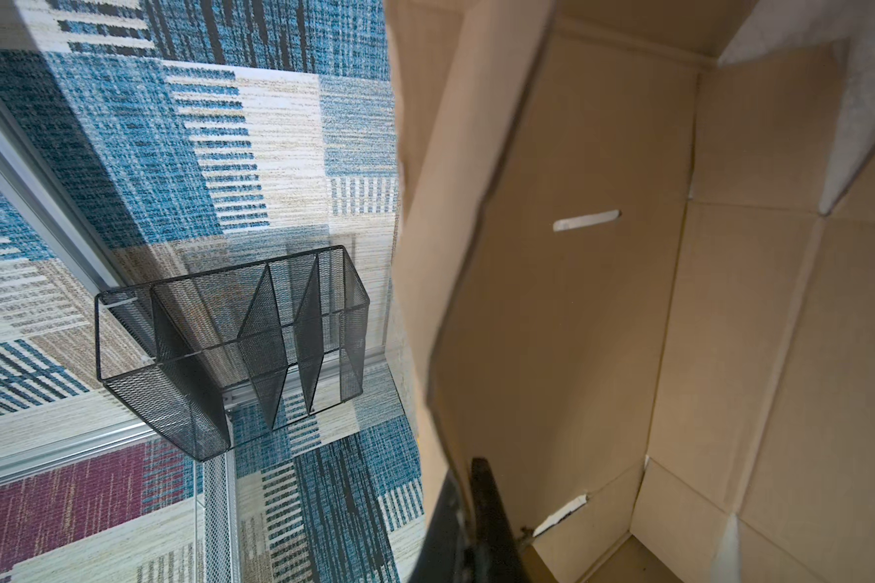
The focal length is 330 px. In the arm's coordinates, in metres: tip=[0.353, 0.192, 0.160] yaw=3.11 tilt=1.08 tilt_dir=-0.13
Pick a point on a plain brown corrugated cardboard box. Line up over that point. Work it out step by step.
Plain brown corrugated cardboard box: at (722, 334)
Spot straight below the gripper: (733, 345)
Gap right in the image ≈ -0.005 m
Gap up in the image ≈ 0.003 m
Image right, in the arm's axes = (cos(yaw), sin(yaw)) = (cos(3.11), sin(3.11)) = (-1.000, 0.032)
Image up, in the arm's axes = (-sin(yaw), cos(yaw)) = (-0.032, -1.000)
Move = gap right × image right + gap up × image up = -0.005 × (-1.000, 0.032) + 0.003 × (-0.032, -1.000) = (0.005, -0.003) m
Goal = tip + move = (0.353, 0.192) + (0.005, -0.003) = (0.358, 0.189) m
Distance to move = √(0.005² + (-0.003)²) = 0.006 m
Lined up before the move (within 0.02 m)? 0.006 < 0.02, so yes
